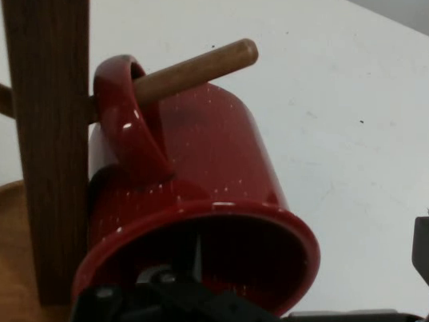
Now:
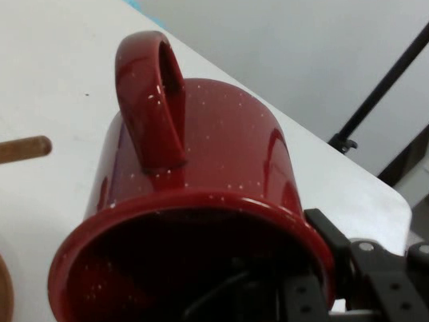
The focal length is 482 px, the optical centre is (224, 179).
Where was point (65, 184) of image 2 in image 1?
hidden
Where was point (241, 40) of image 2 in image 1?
out of view
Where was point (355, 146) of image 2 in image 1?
out of view
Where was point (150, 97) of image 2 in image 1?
moved
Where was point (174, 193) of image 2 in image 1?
moved
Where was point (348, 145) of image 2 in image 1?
out of view
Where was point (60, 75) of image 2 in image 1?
[181, 30]
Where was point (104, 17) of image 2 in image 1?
out of view
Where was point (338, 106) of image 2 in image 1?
out of view
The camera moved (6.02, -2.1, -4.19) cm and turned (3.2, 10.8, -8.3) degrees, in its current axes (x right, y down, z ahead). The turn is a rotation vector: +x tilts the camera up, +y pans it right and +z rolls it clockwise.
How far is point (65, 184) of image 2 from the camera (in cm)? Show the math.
In image 1: hidden, so can't triangulate
Depth by eye ≈ 41.5 cm
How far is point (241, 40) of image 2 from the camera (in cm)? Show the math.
In image 1: out of view, so can't triangulate
Depth by eye ≈ 101.7 cm
